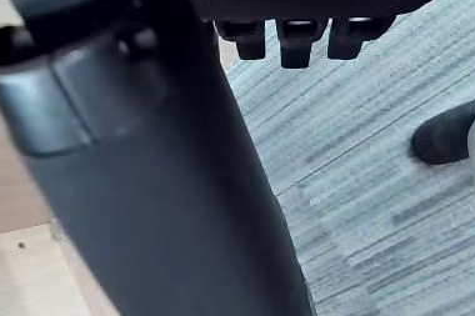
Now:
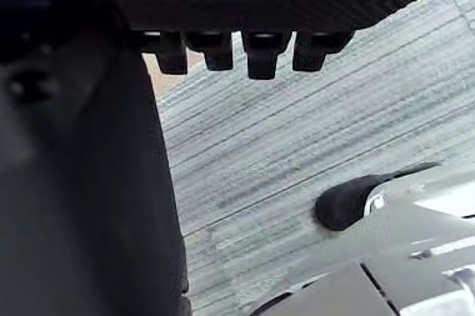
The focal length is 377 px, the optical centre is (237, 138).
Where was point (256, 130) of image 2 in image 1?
[336, 77]
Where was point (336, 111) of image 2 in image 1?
[423, 40]
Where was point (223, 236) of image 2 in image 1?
[315, 191]
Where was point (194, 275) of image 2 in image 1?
[292, 233]
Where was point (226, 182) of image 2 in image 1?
[311, 136]
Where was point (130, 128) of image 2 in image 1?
on the gripper
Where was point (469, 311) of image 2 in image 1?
out of view
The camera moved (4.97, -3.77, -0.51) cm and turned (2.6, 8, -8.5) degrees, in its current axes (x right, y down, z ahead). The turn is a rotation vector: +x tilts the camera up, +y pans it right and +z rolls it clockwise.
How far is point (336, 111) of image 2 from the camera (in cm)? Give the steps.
Match in image 1: (423, 40)
Lens distortion: small
Corrected for the turn = (423, 40) rotated by (-2.6, -8, 8.5) degrees = (370, 86)
Parallax in x = 370 - 336 = 34 px
Pixels from centre = 370 - 237 = 133 px
Depth = (focal length * move right - pixels from centre * move ahead) / parallax = (377 * 4.97 - 133 * (-0.51)) / 34 = (1873.69 - (-67.83)) / 34 = 1941.52 / 34 = 57.1 cm
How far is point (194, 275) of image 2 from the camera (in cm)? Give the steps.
Match in image 1: (292, 233)
Lens distortion: small
Corrected for the turn = (292, 233) rotated by (-2.6, -8, 8.5) degrees = (224, 254)
Parallax in x = 224 - 194 = 30 px
Pixels from centre = 224 - 237 = -13 px
Depth = (focal length * move right - pixels from centre * move ahead) / parallax = (377 * 4.97 - (-13) * (-0.51)) / 30 = (1873.69 - 6.63) / 30 = 1867.06 / 30 = 62.2 cm
